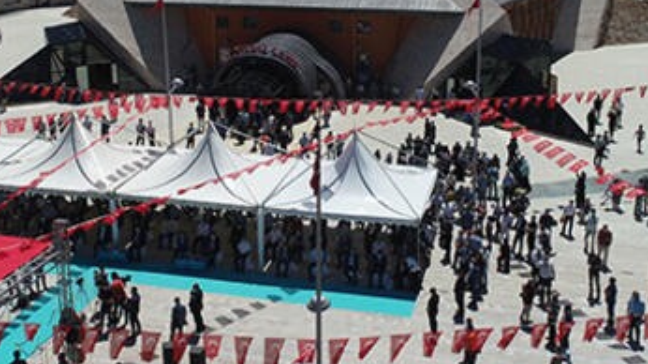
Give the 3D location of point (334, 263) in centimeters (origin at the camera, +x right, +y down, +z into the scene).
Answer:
(23, 183, 2147)

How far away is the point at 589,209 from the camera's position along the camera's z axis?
2327cm

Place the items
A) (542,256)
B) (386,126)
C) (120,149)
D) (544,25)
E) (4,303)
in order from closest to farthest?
(4,303) → (542,256) → (120,149) → (386,126) → (544,25)

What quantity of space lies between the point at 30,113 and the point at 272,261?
16.8m

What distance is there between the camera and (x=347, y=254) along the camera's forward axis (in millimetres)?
21030

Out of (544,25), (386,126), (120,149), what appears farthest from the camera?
(544,25)

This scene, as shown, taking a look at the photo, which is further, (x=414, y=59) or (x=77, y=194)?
(x=414, y=59)

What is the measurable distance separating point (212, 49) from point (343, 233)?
17664 mm

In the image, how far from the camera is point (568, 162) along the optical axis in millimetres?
27922

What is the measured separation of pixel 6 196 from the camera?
23.5m

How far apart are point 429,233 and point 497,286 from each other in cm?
229

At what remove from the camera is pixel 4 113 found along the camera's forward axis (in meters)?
34.3

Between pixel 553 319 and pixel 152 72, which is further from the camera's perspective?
pixel 152 72

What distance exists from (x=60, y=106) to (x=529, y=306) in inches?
902

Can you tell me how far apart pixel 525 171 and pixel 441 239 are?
425cm

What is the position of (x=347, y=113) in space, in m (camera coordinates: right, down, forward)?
(0.81, -2.37, 32.20)

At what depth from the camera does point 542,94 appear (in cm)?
3351

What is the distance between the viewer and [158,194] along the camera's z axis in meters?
21.4

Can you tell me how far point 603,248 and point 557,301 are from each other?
123 inches

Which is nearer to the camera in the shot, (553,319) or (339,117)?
(553,319)

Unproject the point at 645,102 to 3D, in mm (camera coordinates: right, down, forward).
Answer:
(12349, -3075, 35906)

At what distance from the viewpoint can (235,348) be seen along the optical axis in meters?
17.8

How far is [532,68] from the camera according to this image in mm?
34175
